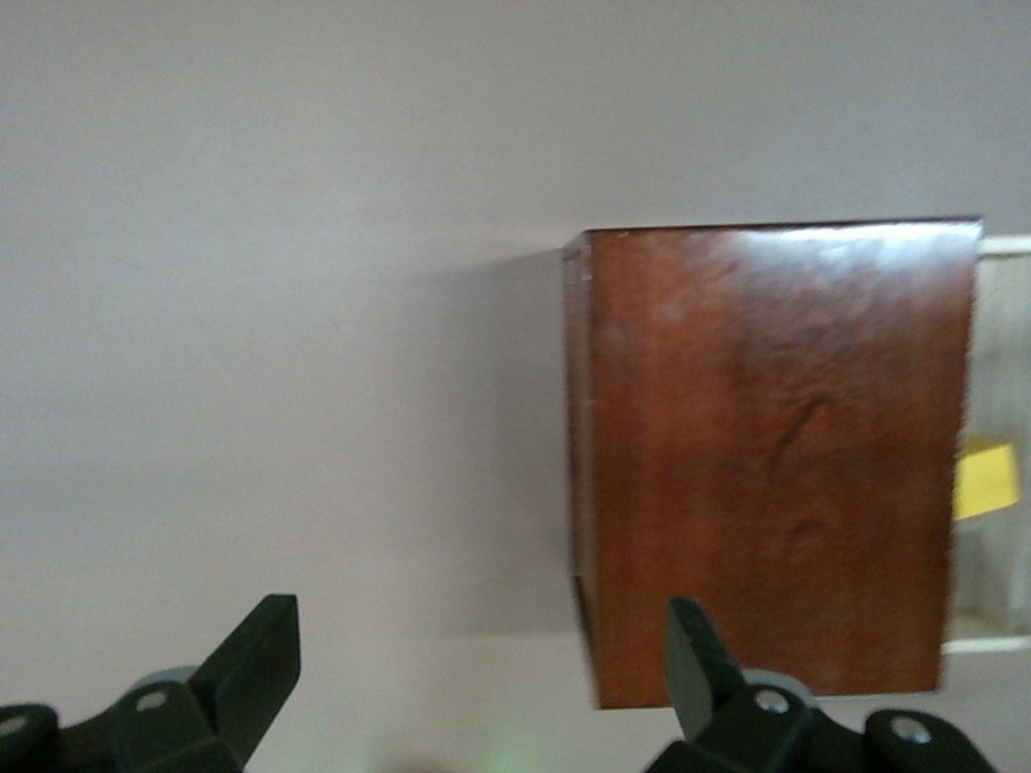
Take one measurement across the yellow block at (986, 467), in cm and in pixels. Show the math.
Physical span ≈ 5.8 cm
Opposite edges: (986, 437), (986, 511)
Span in the image = 511 - 437 = 74 px
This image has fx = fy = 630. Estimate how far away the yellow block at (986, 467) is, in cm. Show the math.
Distance from the camera = focal length × physical span / span in the image = 630 × 5.8 / 74 = 49.4 cm
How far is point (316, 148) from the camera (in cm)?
59.3
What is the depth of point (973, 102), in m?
0.588
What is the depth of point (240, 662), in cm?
12.0
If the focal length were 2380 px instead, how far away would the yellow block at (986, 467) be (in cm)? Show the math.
Distance from the camera = focal length × physical span / span in the image = 2380 × 5.8 / 74 = 186.5 cm
